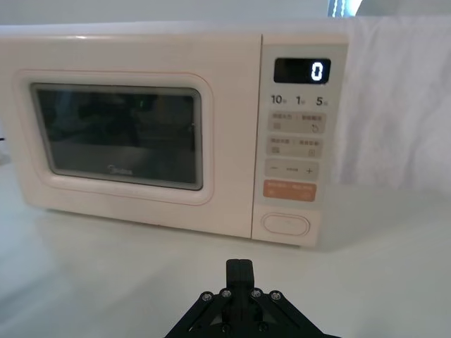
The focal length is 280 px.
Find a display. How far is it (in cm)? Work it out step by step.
Location: (290, 70)
Edges: (274, 71), (329, 71)
Apparent size = 329 − 274 = 55 px
True size ≈ 5.2 cm
Distance from the camera = focal length × true size ÷ apparent size = 280 × 5.2 ÷ 55 = 26.5 cm
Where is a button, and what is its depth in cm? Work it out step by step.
Location: (285, 224)
Edges: (262, 222), (309, 227)
Apparent size = √((309 − 262)² + (227 − 222)²) = 47 px
True size ≈ 5.6 cm
Distance from the camera = focal length × true size ÷ apparent size = 280 × 5.6 ÷ 47 = 33.4 cm
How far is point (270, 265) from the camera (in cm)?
33.0
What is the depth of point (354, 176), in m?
0.615
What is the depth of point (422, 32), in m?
0.485
